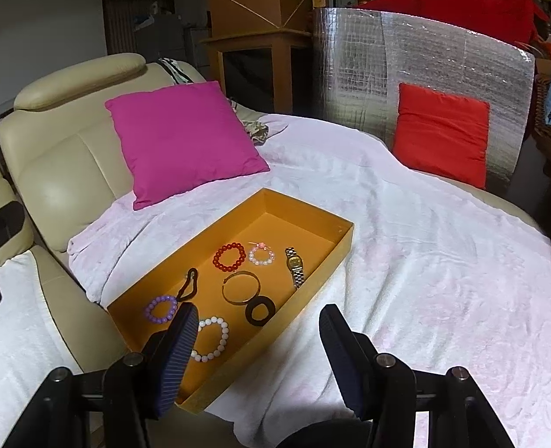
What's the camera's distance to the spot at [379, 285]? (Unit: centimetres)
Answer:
40.0 centimetres.
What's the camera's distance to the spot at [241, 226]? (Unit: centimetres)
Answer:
51.4 centimetres.
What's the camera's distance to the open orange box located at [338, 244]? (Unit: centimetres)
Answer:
39.7 centimetres.
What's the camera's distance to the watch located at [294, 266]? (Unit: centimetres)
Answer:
42.5 centimetres.
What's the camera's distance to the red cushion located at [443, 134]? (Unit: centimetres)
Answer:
83.3 centimetres.
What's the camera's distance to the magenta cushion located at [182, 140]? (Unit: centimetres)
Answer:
66.4 centimetres.
